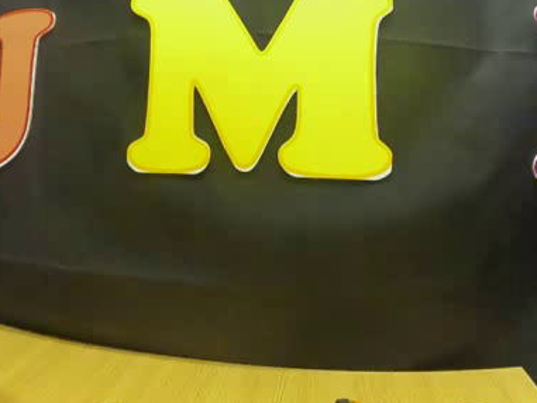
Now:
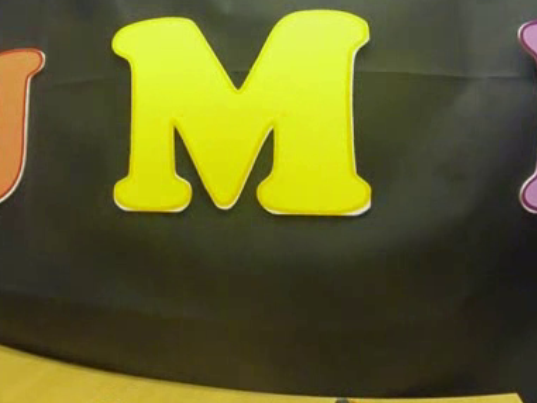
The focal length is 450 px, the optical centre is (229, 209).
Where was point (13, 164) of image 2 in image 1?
[17, 126]
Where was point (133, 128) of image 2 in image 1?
[150, 88]
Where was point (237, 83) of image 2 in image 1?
[261, 45]
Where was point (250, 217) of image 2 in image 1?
[268, 181]
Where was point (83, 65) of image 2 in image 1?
[96, 25]
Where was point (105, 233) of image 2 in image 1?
[114, 197]
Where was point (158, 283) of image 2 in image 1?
[169, 251]
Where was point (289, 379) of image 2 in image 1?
[301, 351]
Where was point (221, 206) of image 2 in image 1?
[241, 168]
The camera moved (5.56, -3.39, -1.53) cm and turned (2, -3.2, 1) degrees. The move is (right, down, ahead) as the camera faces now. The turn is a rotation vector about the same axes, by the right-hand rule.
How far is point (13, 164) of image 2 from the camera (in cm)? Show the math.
Same point in image 1: (17, 126)
Lens distortion: too large to triangulate
Depth by eye ≈ 65.8 cm
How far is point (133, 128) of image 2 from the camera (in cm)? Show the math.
Same point in image 1: (150, 88)
Lens distortion: too large to triangulate
Depth by eye ≈ 60.2 cm
